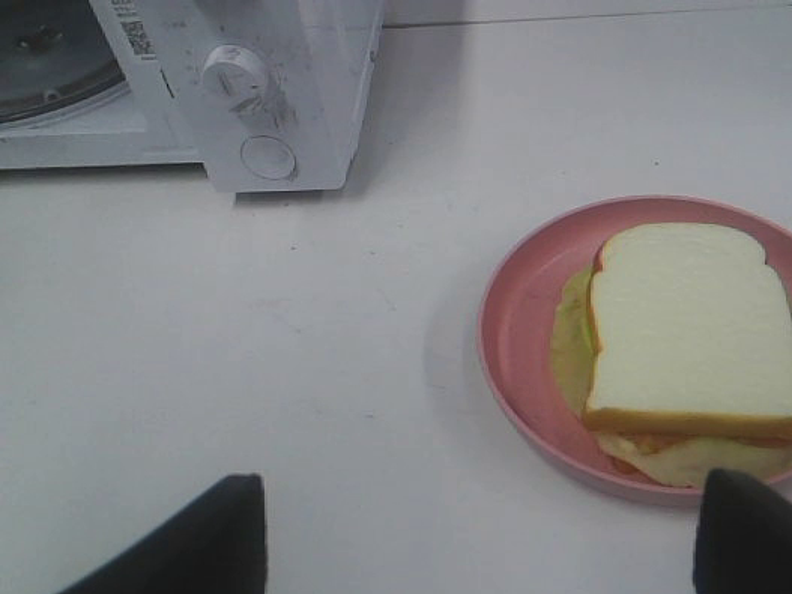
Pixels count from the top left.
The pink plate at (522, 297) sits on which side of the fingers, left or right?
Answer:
Right, no doubt.
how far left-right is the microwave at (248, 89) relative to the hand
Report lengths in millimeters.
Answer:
130 millimeters to the left, approximately.
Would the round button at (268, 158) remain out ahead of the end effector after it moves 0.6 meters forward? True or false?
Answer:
false
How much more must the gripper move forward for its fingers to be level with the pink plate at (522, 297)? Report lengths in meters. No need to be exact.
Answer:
Close to 0.34 meters.
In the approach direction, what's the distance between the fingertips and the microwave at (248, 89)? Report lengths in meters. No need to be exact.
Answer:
That'd be 0.37 meters.
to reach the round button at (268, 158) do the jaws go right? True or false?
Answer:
false
